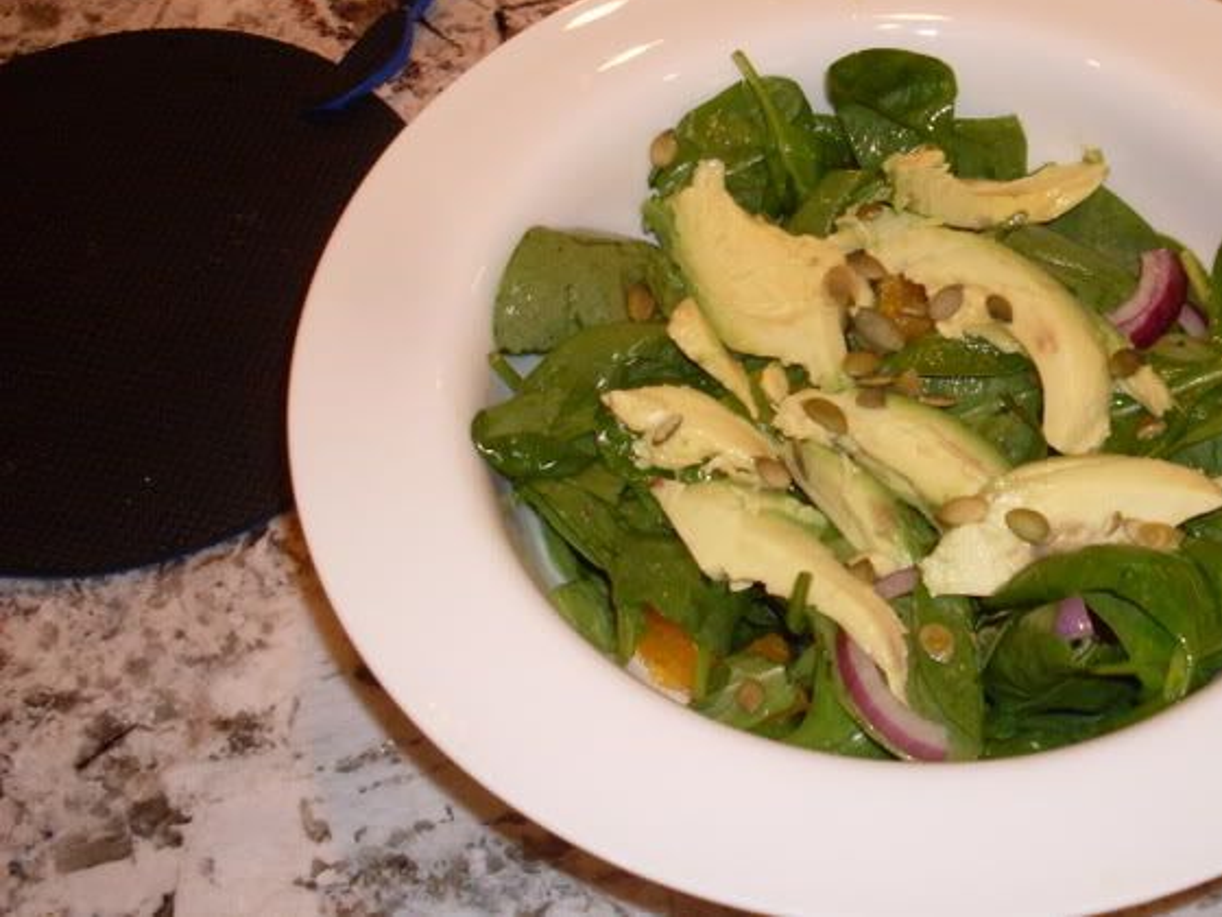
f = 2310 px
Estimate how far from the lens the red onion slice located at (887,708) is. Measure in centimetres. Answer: 49 centimetres
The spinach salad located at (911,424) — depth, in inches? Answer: 20 inches
